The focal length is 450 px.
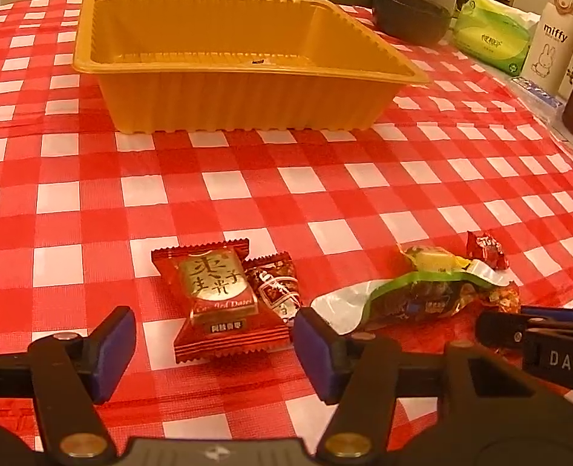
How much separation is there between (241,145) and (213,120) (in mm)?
28

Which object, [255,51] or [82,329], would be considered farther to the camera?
[255,51]

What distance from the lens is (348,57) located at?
0.433 meters

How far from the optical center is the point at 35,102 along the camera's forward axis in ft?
1.070

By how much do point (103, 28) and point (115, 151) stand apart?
0.580 feet

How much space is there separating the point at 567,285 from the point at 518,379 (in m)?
0.281

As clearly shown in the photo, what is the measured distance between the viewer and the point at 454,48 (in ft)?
2.175

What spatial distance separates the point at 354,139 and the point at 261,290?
0.201 metres

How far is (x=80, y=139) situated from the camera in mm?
301

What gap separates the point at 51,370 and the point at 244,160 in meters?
0.259

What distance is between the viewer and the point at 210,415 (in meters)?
0.185

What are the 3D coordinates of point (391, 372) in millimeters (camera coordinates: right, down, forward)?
(22, 28, 87)

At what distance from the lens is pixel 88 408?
68 millimetres

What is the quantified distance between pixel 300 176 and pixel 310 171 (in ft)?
0.034

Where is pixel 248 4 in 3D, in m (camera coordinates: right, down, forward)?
(-0.034, -0.244, 0.441)

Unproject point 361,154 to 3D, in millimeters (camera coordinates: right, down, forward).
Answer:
(62, -63, 362)

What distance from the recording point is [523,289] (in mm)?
286

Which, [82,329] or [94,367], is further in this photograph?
[82,329]

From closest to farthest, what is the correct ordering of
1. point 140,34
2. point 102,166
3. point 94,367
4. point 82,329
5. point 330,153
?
point 94,367 < point 82,329 < point 102,166 < point 330,153 < point 140,34

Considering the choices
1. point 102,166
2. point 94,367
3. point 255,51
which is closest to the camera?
point 94,367

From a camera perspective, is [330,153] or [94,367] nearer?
[94,367]

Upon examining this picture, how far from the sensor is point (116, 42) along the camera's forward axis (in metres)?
0.407

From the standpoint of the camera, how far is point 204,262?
0.216 m
